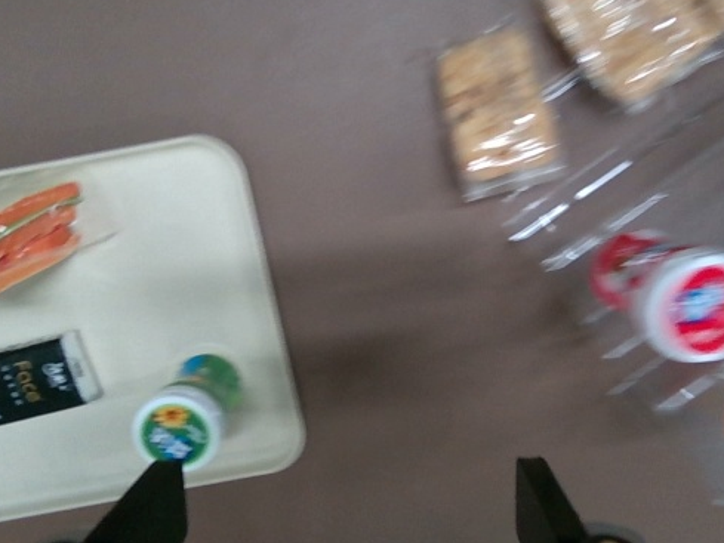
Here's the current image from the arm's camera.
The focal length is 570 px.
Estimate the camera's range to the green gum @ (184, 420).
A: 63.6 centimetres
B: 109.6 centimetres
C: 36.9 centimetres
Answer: C
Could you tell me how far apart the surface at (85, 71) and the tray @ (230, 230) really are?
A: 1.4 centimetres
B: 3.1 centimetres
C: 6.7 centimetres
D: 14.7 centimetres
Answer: D
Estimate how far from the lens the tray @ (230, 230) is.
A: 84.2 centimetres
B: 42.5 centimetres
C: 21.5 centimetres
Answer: B
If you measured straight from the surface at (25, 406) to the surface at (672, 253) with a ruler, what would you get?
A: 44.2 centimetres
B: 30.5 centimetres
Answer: A
